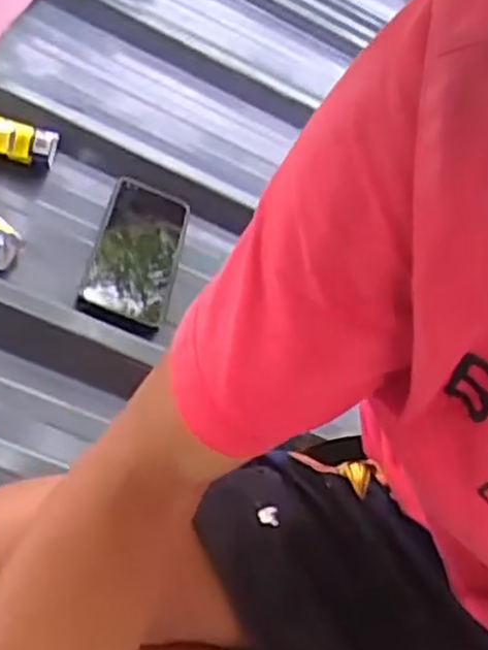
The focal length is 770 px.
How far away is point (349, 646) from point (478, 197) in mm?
415

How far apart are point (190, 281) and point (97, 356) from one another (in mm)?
144

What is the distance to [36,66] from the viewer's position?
2.742 ft

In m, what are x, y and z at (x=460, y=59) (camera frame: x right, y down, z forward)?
(0.061, -0.075, 0.214)

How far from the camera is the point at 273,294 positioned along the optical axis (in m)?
0.292

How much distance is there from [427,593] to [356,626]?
0.056 meters

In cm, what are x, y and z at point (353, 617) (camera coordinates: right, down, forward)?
(7.7, 20.5, 55.0)

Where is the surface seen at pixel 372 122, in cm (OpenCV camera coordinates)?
(4.1, -6.5, 24.3)

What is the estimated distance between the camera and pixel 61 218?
29.24 inches

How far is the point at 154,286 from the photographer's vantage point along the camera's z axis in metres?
0.729

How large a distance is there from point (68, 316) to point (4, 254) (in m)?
0.079

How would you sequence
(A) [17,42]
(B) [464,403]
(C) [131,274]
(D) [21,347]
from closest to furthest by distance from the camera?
(B) [464,403], (D) [21,347], (C) [131,274], (A) [17,42]

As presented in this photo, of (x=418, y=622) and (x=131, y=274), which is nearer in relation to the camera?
(x=418, y=622)

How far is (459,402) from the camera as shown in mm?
342

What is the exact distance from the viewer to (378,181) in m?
0.245

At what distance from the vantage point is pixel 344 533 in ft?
1.807

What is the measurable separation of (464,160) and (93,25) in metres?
0.830

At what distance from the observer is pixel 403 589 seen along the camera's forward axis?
55.4cm

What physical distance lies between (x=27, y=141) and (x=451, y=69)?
60.2 centimetres

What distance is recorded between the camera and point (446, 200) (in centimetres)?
22.7

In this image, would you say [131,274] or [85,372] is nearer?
[85,372]

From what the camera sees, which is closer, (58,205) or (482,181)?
(482,181)

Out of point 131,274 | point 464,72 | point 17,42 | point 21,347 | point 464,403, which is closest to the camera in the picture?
point 464,72
